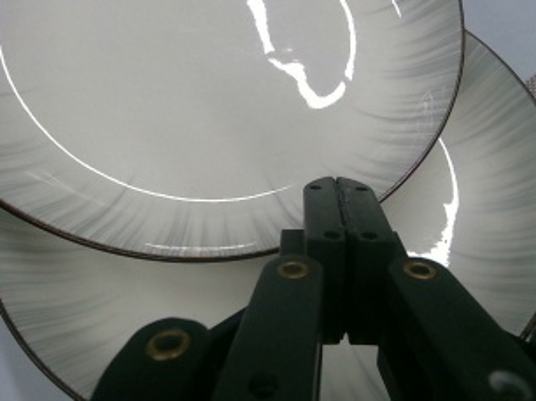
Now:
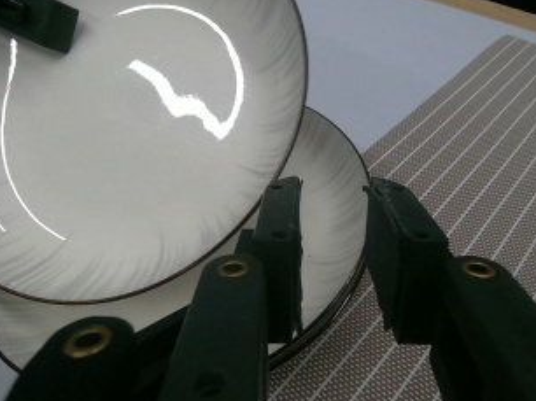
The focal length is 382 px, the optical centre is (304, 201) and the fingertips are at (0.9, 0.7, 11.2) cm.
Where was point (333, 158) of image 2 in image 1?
[492, 100]
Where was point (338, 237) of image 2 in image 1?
[503, 220]
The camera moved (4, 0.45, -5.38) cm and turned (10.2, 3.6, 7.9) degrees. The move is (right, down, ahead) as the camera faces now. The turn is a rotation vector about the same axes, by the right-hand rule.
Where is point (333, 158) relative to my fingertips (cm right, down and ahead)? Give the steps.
Match in image 1: (492, 100)
Lens distortion: small
Corrected for the turn = (492, 100) rotated by (-10.2, -3.6, -7.9) degrees = (447, 150)
Shift in x = 447 - 333 = 114 px
Pixels from centre = 447 - 304 = 143 px
Depth = (focal length * move right - pixels from centre * move ahead) / shift = (382 * 4 - 143 * (-5.38)) / 114 = (1528 - (-769.34)) / 114 = 2297.34 / 114 = 20.2 cm
Right of the camera = (x - centre x) * depth / focal length = (333 - 304) * 20.2 / 382 = 1.5 cm
Down from the camera = (y - centre y) * depth / focal length = (158 - 201) * 20.2 / 382 = -2.3 cm
Offset = (right, down, depth) - fingertips = (1.5, -2.3, 20.2) - (0.9, 0.7, 11.2) = (0.6, -3.0, 9.0) cm
Between the fingers? no
